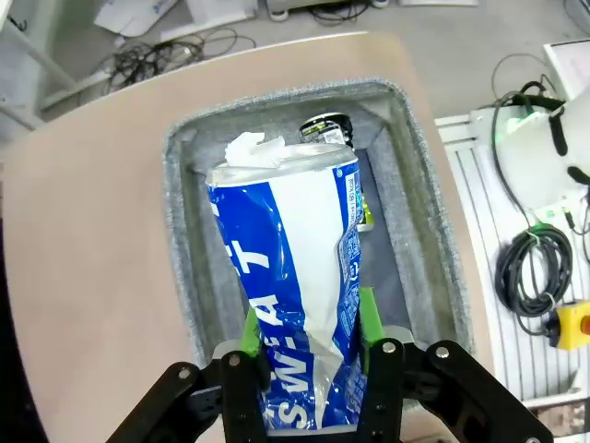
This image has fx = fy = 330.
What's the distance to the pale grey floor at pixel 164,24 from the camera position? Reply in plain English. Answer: The pale grey floor at pixel 164,24 has a depth from the camera of 1361 mm.
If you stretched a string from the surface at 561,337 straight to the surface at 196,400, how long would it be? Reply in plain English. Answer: Taking depth into account, the surface at 561,337 and the surface at 196,400 are 572 mm apart.
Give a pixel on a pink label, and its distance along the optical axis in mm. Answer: This photo doesn't show any pink label.
